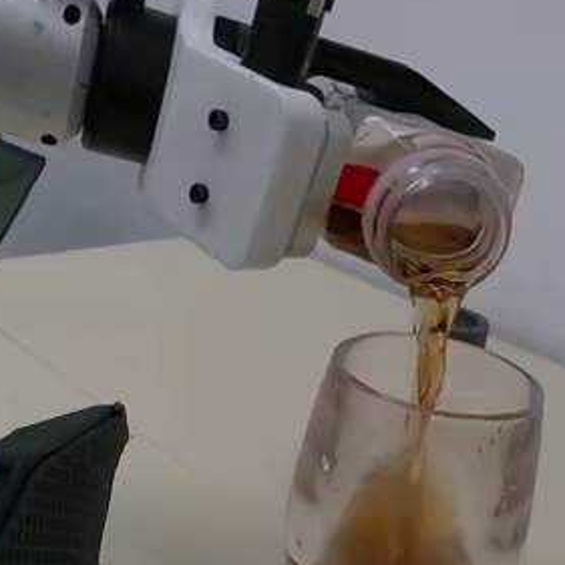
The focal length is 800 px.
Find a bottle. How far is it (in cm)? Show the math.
Location: (425, 200)
Edges: (370, 262), (428, 121)
Apparent size = √((428 - 370)² + (262 - 121)²) = 152 px
Actual size ≈ 4.0 cm
Distance = focal length × actual size / apparent size = 800 × 4.0 / 152 = 21.1 cm
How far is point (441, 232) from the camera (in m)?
0.202
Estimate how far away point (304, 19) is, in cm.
19.0
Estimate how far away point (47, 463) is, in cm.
7.7
